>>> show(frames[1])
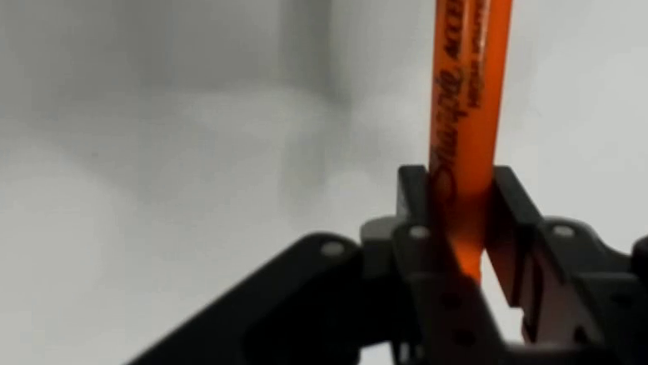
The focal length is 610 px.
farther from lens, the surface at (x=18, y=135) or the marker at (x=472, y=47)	the surface at (x=18, y=135)
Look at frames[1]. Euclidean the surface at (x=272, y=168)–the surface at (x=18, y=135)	8.7 centimeters
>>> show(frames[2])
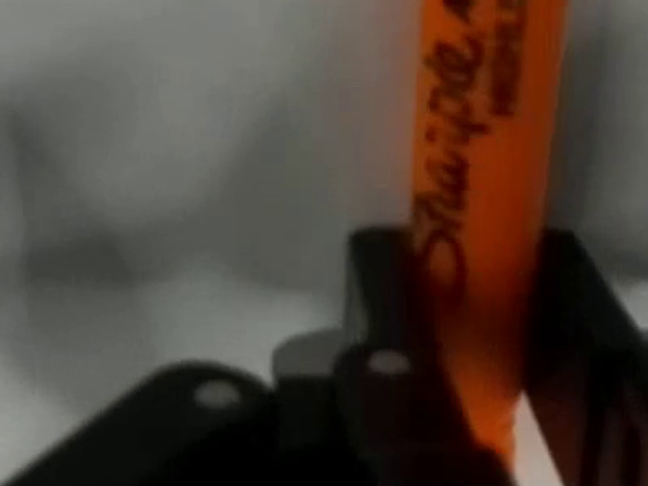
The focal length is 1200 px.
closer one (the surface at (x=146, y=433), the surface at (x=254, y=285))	the surface at (x=146, y=433)
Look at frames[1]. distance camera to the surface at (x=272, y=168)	23.3 centimeters
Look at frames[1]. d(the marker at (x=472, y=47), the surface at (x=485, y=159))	2.9 centimeters
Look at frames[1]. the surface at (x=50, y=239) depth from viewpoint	22.5 centimeters
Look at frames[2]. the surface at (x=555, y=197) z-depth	16.7 centimeters
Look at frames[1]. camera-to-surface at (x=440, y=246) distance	12.4 centimeters
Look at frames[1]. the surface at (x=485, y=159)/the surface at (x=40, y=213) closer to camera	the surface at (x=485, y=159)
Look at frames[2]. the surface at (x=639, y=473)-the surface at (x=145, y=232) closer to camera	the surface at (x=639, y=473)
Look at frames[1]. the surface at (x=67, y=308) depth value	24.2 centimeters
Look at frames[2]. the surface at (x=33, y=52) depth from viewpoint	15.3 centimeters
